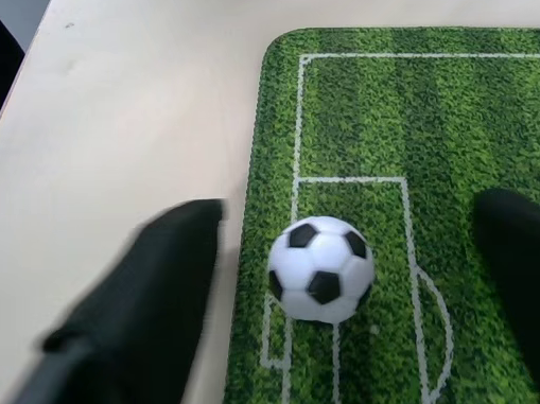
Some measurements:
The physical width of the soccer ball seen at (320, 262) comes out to 0.02 m.
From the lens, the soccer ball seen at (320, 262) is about 0.08 m away.
